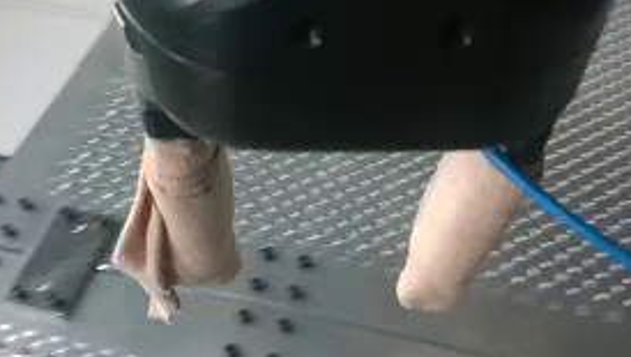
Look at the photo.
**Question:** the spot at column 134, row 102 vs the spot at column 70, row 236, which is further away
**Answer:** Probably the spot at column 134, row 102.

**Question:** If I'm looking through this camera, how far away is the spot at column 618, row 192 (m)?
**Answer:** Approximately 0.596 m.

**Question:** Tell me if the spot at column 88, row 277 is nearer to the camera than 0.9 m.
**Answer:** Yes

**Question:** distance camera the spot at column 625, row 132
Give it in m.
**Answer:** Estimated at 0.648 m.

